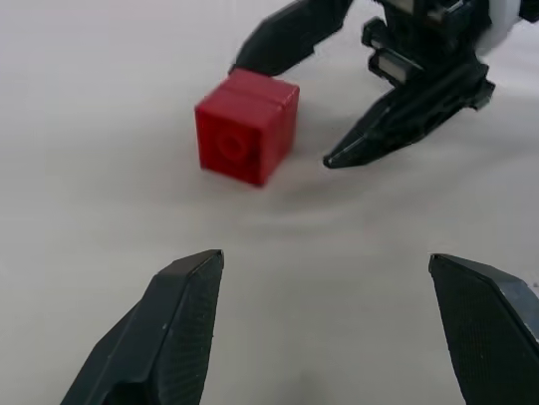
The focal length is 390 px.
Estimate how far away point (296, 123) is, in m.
0.196
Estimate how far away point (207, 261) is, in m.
0.088
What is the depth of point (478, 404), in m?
0.075
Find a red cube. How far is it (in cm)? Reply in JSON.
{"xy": [245, 122], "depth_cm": 16.8}
